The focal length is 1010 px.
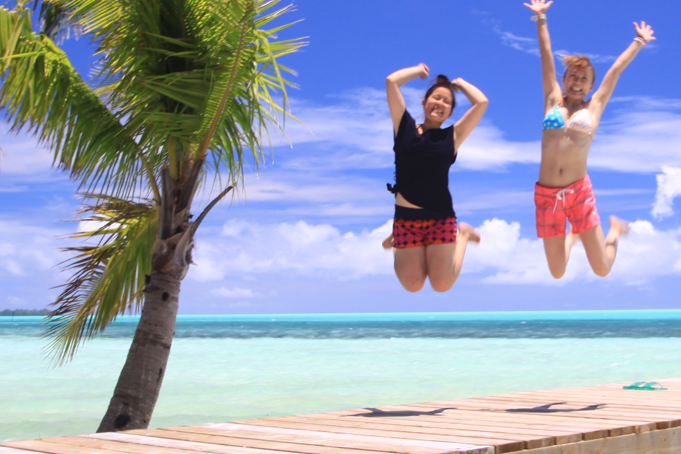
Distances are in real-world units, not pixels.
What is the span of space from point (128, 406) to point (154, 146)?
1834 mm

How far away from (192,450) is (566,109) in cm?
390

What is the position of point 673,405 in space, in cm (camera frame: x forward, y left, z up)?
(674, -229, -123)

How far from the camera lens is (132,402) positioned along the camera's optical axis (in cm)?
738

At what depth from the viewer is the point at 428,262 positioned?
281 inches

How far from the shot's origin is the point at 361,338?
6410 centimetres

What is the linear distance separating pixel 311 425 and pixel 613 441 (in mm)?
1767

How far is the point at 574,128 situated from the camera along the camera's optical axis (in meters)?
7.26

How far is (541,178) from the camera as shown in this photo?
7.43 metres

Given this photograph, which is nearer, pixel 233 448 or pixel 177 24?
pixel 233 448

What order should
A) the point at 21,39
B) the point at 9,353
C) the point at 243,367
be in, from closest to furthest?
the point at 21,39 → the point at 243,367 → the point at 9,353

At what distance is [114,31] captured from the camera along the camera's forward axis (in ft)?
24.7

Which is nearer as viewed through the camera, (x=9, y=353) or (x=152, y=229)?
(x=152, y=229)

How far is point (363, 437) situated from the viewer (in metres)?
5.41

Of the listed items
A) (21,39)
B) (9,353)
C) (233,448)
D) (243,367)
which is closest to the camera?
(233,448)

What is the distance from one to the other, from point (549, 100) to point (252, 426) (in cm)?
323

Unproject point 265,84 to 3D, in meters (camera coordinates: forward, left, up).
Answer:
(7.69, 0.55, 1.08)

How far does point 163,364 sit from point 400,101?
8.64 ft

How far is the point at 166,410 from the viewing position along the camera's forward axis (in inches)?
895

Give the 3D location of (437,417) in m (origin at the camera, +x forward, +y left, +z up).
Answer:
(6.37, -0.62, -1.20)

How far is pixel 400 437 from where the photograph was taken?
5389 millimetres

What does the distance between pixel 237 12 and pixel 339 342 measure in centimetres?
5047
